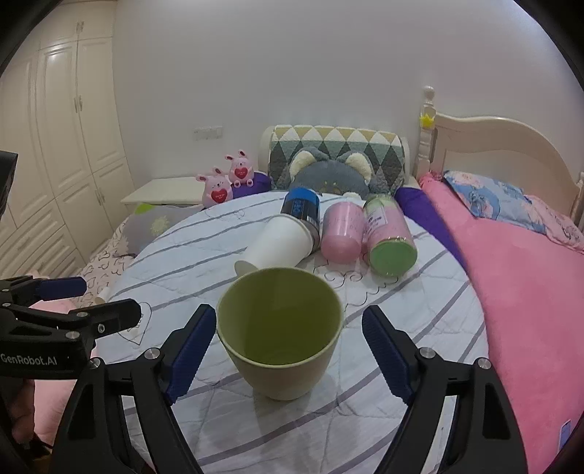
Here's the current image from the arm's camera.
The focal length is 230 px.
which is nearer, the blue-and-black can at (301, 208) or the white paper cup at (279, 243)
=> the white paper cup
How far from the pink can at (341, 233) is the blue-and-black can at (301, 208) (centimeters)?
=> 7.5cm
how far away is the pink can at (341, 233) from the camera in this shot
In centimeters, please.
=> 28.5cm
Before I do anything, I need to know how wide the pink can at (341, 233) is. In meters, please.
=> 0.057m
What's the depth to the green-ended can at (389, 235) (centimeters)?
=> 25.8cm
